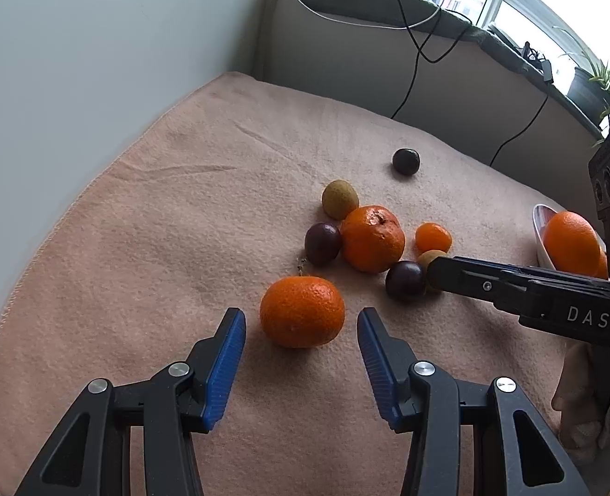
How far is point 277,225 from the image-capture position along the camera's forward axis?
17.9cm

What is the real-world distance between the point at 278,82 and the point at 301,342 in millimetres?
476

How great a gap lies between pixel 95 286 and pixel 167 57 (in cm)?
19.0

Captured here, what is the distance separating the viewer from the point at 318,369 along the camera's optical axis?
0.412 feet

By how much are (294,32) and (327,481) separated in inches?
21.28

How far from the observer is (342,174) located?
0.755ft

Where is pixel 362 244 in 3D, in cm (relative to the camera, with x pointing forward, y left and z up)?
(15.7, -3.2, 0.2)

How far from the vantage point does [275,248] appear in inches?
6.47

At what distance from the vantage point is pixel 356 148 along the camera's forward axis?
26.4 cm

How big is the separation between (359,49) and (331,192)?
14.01 inches

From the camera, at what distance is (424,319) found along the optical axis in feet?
0.514

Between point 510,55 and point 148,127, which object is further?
point 510,55

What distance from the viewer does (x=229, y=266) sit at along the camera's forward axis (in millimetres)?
148

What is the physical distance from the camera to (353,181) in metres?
0.227

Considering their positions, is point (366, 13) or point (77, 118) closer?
point (77, 118)

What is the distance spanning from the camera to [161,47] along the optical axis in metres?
0.163

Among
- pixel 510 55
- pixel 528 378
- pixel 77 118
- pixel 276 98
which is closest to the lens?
pixel 77 118

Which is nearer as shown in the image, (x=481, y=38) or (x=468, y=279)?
(x=468, y=279)

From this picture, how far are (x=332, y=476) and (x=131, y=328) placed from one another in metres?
0.112

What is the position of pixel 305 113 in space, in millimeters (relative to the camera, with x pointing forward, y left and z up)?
(287, -1, 146)

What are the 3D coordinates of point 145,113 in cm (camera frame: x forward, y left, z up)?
(18.7, 13.0, 10.9)

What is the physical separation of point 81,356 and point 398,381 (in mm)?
131

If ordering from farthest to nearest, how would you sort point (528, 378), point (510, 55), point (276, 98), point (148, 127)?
point (510, 55), point (276, 98), point (148, 127), point (528, 378)
